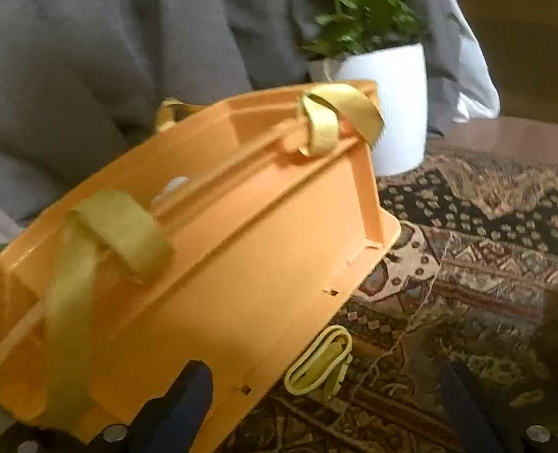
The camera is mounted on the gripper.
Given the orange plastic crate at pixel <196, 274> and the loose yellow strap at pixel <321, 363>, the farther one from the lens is the loose yellow strap.
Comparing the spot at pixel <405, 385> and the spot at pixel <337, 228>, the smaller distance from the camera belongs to the spot at pixel <405, 385>.
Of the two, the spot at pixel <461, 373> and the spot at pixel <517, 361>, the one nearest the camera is the spot at pixel <461, 373>.
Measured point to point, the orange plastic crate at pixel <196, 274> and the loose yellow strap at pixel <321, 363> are 95 mm apart.
